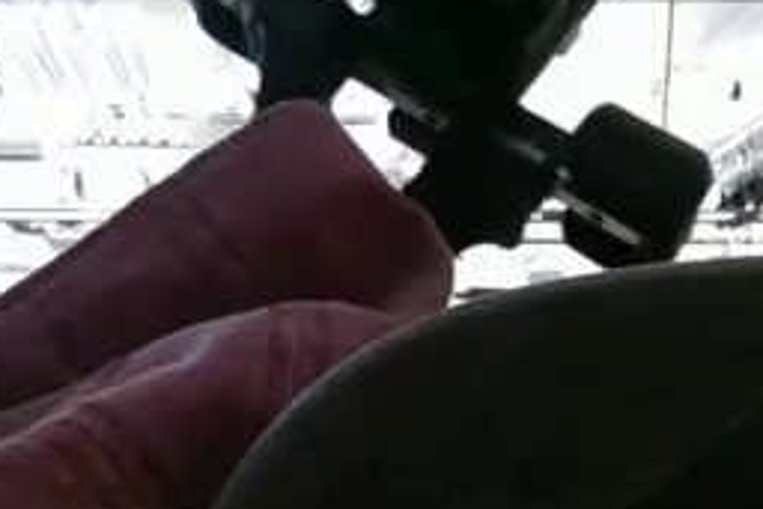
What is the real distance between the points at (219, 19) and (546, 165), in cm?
14.1
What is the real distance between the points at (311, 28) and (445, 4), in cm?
4.2
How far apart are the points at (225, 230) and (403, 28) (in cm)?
9.0
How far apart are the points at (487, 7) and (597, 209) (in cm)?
6.7
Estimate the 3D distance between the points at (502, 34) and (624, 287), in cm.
8.8
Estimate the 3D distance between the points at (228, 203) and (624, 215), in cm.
11.8
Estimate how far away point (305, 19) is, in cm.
30.3
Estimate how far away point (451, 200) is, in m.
0.282
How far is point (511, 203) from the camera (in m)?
0.288
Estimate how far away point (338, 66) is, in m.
0.318
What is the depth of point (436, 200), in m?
0.284
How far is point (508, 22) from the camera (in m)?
0.279
